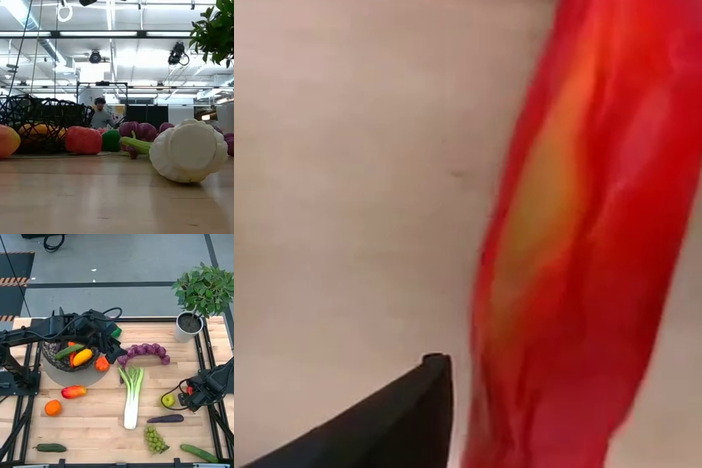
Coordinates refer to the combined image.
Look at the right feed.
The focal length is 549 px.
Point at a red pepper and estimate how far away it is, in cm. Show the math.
Position in the image: (579, 261)
Edges: (489, 227), (671, 278)
Size in pixels = √((671 - 489)² + (278 - 227)²) = 189 px
Physical size ≈ 3.3 cm
Depth = focal length · physical size / size in pixels = 549 · 3.3 / 189 = 9.6 cm
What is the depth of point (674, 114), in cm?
8.4
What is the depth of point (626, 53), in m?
0.082
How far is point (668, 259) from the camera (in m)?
0.094
